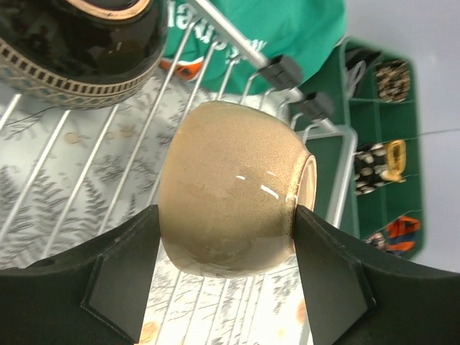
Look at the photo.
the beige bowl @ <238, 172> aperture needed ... 6.8 centimeters
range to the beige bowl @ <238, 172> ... 13.7 centimeters
